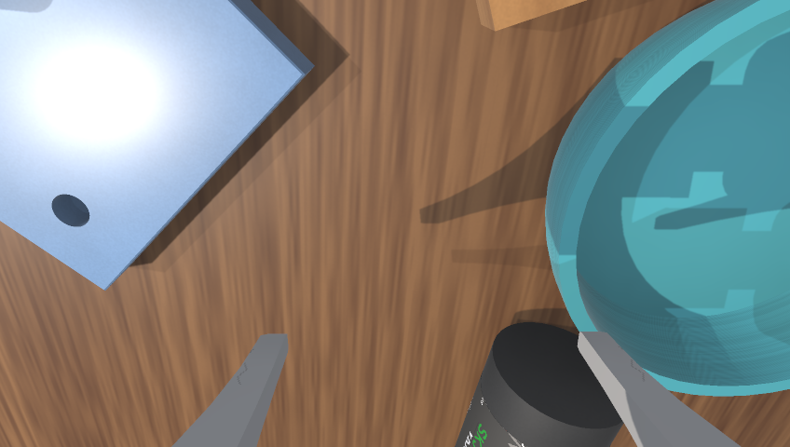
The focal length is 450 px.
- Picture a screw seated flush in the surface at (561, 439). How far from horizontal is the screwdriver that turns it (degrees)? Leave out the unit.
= 79
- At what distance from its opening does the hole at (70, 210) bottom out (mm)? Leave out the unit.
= 9
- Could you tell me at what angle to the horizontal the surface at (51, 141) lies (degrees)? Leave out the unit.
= 0
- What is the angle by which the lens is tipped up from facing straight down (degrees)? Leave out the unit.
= 28
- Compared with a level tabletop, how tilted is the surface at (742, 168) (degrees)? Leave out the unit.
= 0
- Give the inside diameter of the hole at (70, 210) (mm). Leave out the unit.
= 11
